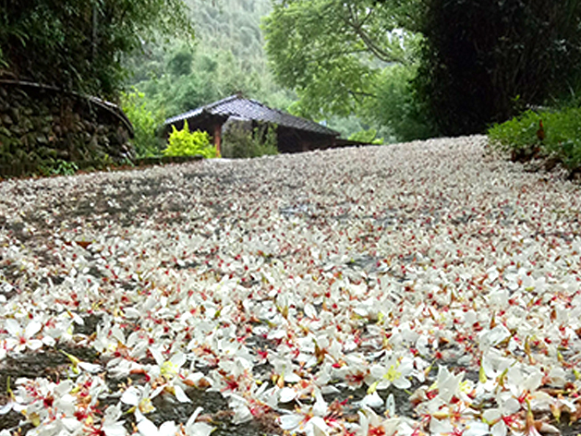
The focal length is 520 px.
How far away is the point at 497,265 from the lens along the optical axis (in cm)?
186

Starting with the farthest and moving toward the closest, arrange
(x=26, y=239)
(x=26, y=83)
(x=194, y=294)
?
(x=26, y=83), (x=26, y=239), (x=194, y=294)

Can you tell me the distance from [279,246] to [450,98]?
32.8 feet

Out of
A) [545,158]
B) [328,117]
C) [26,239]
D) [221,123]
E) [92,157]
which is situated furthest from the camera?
[328,117]

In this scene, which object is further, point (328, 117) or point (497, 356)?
point (328, 117)

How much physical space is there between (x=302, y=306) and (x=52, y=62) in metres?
6.64

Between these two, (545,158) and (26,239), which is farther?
(545,158)

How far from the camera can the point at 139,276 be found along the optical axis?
1.89 metres

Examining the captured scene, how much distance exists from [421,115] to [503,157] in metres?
7.66

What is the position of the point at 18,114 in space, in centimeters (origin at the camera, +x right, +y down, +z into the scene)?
(-320, -123, 633)

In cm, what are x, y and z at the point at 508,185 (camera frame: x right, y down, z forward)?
(167, -25, 387)

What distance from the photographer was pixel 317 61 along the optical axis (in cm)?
1924

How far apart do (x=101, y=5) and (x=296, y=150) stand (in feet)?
40.7

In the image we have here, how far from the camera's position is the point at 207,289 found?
1.63 meters

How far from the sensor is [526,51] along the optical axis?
9989mm

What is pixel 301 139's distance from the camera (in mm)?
19482

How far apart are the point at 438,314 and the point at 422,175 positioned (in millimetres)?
3636

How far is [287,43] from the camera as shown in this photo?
19.0 metres

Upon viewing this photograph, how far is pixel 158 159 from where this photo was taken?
8.82m

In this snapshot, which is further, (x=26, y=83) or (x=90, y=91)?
(x=90, y=91)

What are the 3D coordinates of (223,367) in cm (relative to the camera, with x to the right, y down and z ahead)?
(-14, 31, 109)

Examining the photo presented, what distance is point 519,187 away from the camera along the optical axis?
3.76 meters

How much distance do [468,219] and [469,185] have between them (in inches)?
48.6
